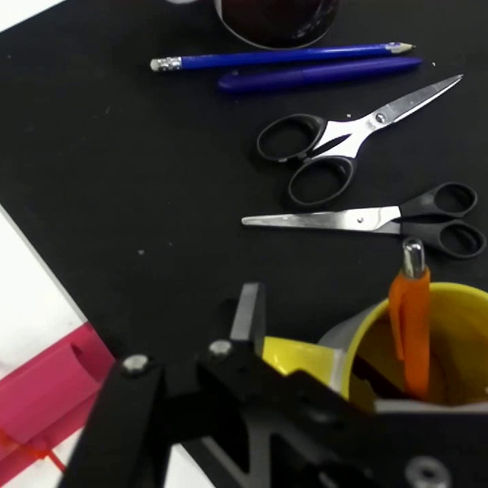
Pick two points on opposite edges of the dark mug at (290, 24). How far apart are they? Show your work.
Real span: about 7.0 cm
Edge pixels: (224, 24), (330, 24)
Apparent span = 330 - 224 = 106 px
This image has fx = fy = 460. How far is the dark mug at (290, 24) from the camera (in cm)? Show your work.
Depth = focal length * real span / apparent span = 460 * 7.0 / 106 = 30.4 cm
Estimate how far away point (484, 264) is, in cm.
28.5
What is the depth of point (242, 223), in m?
0.270
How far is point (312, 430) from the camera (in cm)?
8.2
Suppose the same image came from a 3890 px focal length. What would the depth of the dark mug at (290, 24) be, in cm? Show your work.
Depth = focal length * real span / apparent span = 3890 * 7.0 / 106 = 256.9 cm
